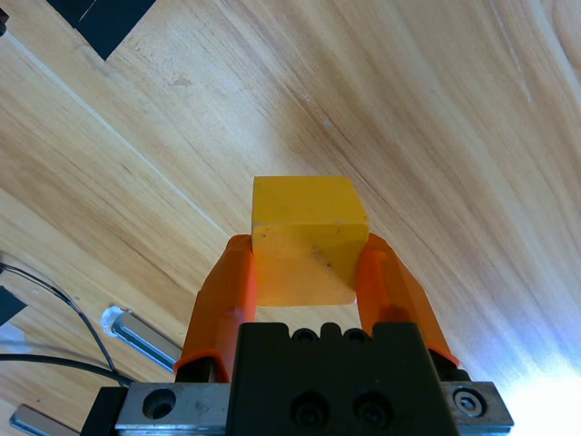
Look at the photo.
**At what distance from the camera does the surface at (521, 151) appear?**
213 millimetres

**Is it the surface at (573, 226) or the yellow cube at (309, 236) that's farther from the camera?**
the surface at (573, 226)

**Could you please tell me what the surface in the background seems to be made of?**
Wood or wood-look material.

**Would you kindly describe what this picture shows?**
A gripper with two orange fingers holds a yellow block above a light surface with a wood grain, with some black cables at the left.

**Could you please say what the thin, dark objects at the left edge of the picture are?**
They appear to be black cables.

